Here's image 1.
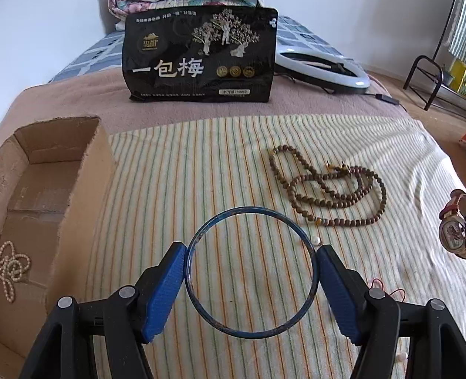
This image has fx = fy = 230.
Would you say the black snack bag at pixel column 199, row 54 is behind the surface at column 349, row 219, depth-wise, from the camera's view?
Yes.
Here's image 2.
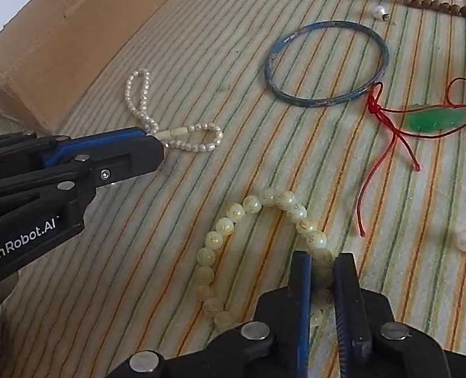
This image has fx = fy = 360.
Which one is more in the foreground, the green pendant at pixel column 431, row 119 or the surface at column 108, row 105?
The green pendant at pixel column 431, row 119.
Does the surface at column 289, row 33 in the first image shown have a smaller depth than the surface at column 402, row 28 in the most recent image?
No.
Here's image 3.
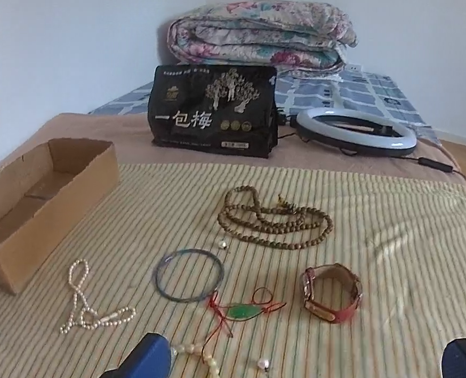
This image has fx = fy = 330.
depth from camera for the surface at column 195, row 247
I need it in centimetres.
35.2 cm.
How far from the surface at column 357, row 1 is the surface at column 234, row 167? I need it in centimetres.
142.7 cm.
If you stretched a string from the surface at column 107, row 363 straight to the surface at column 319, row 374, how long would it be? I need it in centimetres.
17.4 cm.
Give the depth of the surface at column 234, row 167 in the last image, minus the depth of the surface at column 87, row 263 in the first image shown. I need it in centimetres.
34.2 cm.
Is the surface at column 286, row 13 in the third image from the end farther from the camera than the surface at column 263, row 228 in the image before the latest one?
Yes.
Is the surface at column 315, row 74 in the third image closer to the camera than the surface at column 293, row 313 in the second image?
No.
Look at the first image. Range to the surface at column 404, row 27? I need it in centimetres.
109.8 cm.
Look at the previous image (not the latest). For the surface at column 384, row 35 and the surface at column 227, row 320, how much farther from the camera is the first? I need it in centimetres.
4.6 cm.
